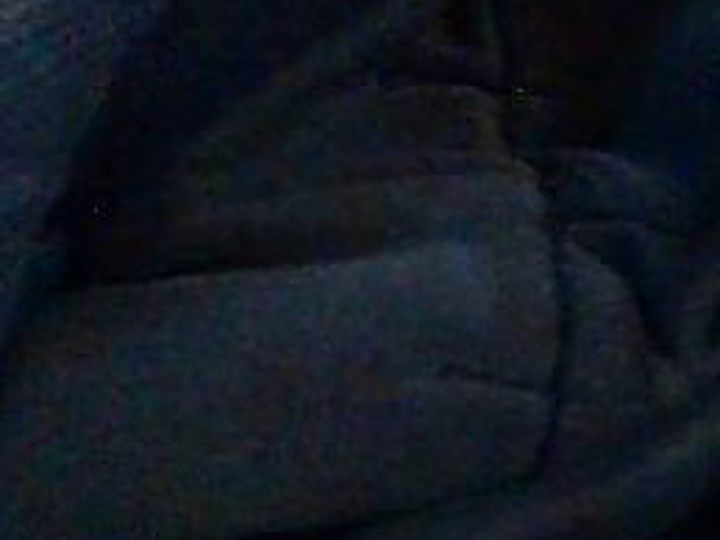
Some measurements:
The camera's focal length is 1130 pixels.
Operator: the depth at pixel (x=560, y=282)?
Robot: 3.4 in.
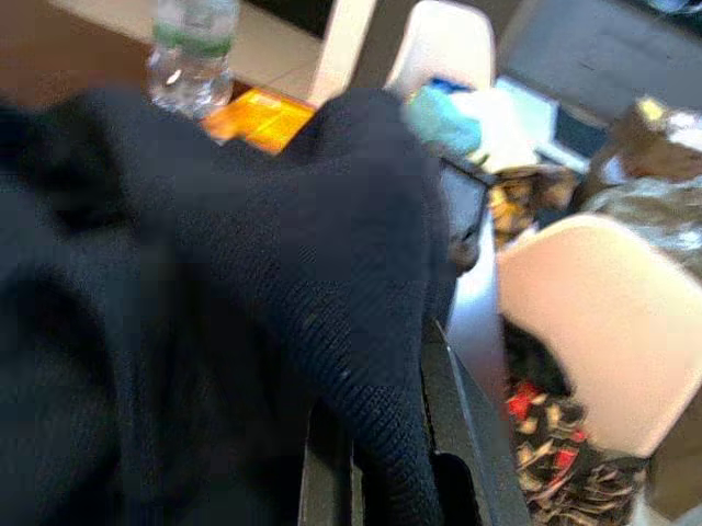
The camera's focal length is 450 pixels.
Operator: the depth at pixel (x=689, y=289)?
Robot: 20.5 in.
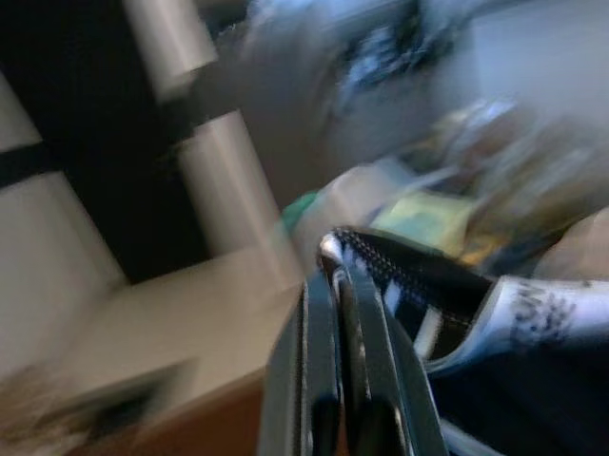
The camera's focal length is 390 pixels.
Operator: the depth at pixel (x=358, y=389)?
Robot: 2.6 in.
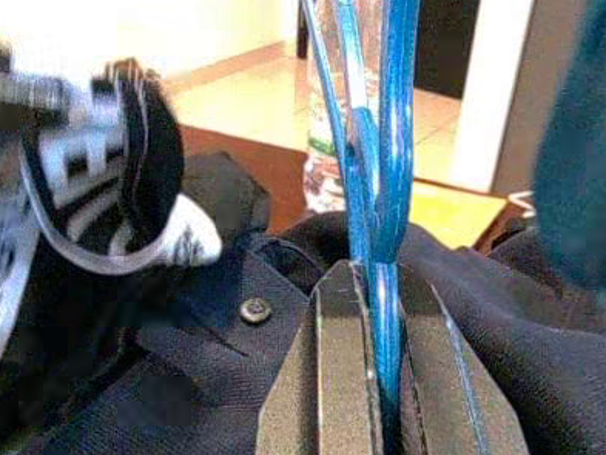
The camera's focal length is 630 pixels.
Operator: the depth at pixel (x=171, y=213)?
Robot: 7.7 in.
